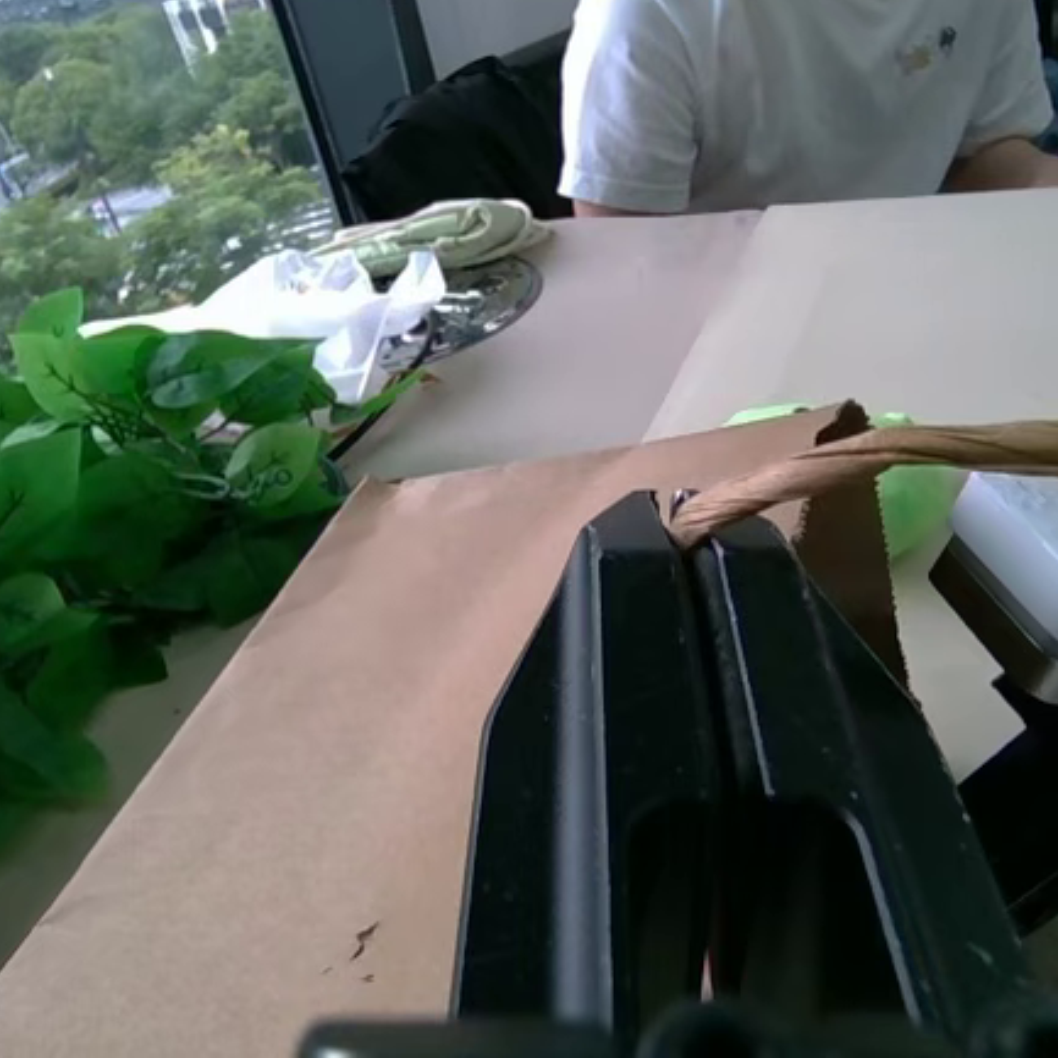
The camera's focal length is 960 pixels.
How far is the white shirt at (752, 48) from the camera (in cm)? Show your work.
Real size ≈ 43.8 cm
Opposite edges: (570, 48), (1037, 48)
Size in pixels = 1037 - 570 = 467 px
Depth = focal length · real size / size in pixels = 960 · 43.8 / 467 = 90.0 cm
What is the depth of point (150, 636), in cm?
39.8
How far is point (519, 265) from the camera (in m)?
0.721
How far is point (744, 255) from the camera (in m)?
0.651
